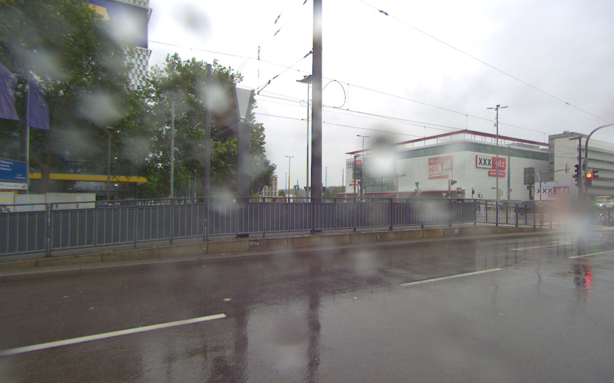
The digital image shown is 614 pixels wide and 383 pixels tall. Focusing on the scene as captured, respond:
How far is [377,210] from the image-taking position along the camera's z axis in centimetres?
1050

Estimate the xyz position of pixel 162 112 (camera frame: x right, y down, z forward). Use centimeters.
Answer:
(-1579, -831, 3786)

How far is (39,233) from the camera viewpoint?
247 inches

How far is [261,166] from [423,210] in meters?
46.7

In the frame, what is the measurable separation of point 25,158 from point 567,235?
120ft

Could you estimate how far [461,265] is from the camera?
40.8 ft

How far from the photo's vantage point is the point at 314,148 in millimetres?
9783

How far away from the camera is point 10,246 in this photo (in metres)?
6.06

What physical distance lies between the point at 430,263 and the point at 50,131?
34.8 meters

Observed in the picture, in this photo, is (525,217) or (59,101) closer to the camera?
(525,217)

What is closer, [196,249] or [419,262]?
[196,249]

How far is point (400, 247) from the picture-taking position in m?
10.2

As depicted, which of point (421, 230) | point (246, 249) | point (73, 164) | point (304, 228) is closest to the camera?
point (246, 249)

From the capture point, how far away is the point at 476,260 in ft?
42.6

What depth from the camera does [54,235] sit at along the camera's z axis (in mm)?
6366

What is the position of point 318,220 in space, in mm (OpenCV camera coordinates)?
(308, 750, 9351)

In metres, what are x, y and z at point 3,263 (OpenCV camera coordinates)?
(-5.14, 1.16, 5.87)

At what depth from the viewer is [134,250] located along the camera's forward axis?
22.8ft

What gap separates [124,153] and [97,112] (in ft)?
13.3

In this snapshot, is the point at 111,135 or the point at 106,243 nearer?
the point at 106,243

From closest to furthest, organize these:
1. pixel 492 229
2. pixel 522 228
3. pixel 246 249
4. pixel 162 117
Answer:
pixel 246 249
pixel 492 229
pixel 522 228
pixel 162 117

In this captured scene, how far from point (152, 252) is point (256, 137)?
33373 mm

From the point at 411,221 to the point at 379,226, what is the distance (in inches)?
54.7
